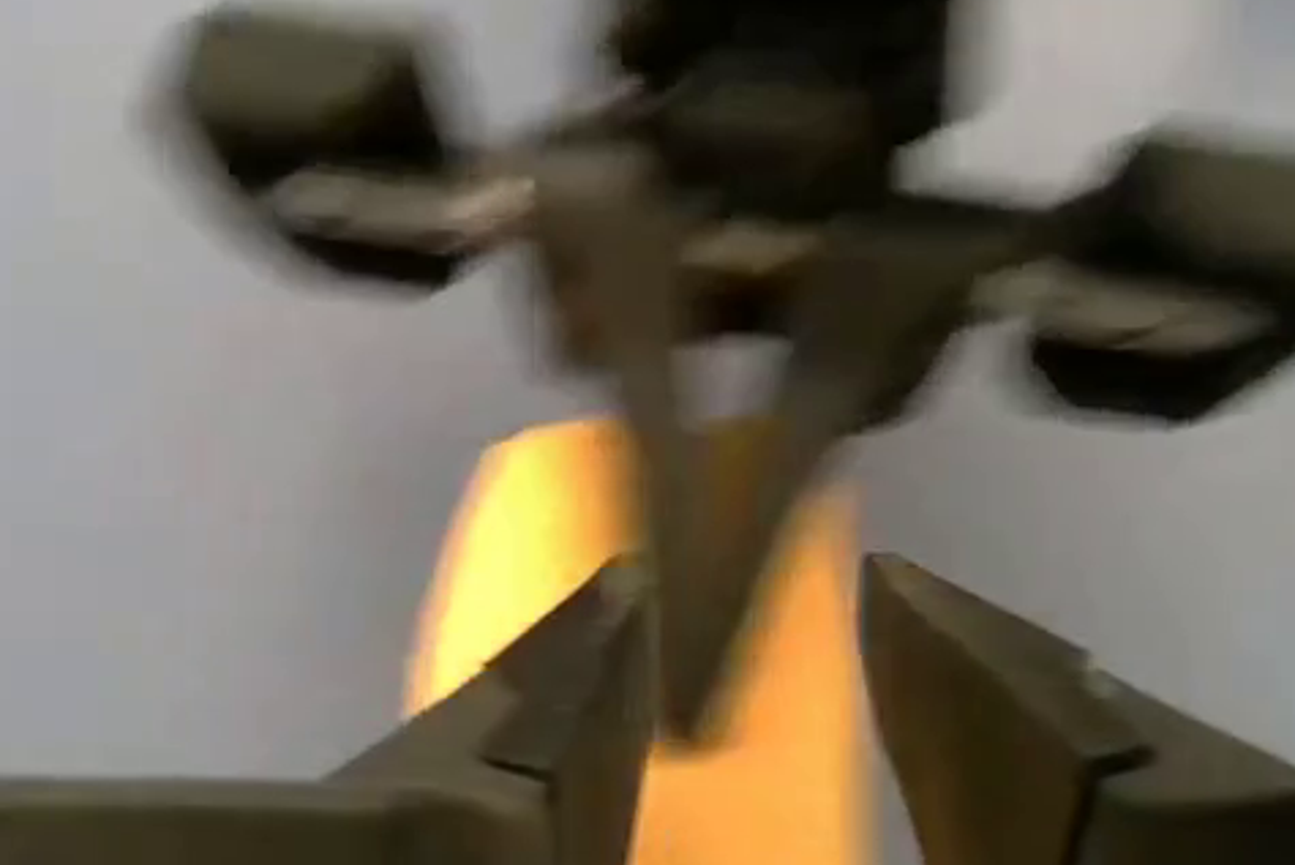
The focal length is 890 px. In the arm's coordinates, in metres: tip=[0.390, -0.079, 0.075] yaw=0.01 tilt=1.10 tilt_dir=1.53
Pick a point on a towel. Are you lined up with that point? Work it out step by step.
Towel: pixel (734, 779)
Spot straight below the gripper: (727, 709)
Offset right in the picture ≈ 0.002 m
Offset up in the picture ≈ -0.007 m
Picture right, in the arm's axes = (cos(yaw), sin(yaw)) = (cos(0.01), sin(0.01)) = (1.000, 0.010)
Picture up, in the arm's axes = (-sin(yaw), cos(yaw)) = (-0.010, 1.000)
Move = offset right × picture right + offset up × picture up = 0.002 × (1.000, 0.010) + (-0.007) × (-0.010, 1.000) = (0.002, -0.007) m
Goal = tip + move = (0.390, -0.079) + (0.002, -0.007) = (0.392, -0.086) m
Distance to move = √(0.002² + (-0.007)²) = 0.007 m
Lined up (within 0.02 m)? 0.007 < 0.02, so yes
